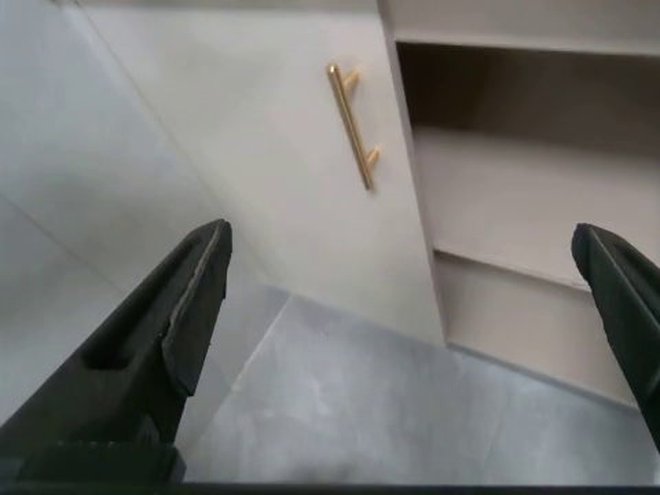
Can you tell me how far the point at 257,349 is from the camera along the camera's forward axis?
107.4cm

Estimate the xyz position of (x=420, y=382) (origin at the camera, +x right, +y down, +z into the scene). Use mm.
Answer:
(190, 281, 910)

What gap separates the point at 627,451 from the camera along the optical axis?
28.45 inches

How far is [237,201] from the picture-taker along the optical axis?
30.38 inches

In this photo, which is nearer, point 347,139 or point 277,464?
point 347,139

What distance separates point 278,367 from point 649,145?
84.0cm

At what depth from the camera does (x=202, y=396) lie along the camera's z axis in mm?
968

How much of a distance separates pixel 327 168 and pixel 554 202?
0.32 meters

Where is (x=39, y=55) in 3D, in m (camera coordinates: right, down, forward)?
(-0.346, -0.230, 0.567)

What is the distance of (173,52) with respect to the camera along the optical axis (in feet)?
1.72

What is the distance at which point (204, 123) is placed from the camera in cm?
61.8

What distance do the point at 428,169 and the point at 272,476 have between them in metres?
0.67

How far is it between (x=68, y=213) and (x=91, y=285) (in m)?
0.12

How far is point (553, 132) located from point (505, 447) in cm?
56.6

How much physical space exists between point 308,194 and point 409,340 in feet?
1.59

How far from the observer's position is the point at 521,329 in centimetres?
78.7

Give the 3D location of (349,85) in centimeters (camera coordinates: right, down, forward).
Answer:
(2.0, -14.9, 41.0)

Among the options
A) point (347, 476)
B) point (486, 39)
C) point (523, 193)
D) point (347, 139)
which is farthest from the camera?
point (347, 476)

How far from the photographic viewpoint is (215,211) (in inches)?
33.40

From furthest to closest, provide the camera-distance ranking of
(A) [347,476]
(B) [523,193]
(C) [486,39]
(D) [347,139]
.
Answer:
1. (A) [347,476]
2. (B) [523,193]
3. (D) [347,139]
4. (C) [486,39]

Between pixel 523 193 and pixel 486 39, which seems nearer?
pixel 486 39

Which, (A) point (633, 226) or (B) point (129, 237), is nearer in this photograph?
(A) point (633, 226)

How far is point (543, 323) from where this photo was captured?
778 millimetres
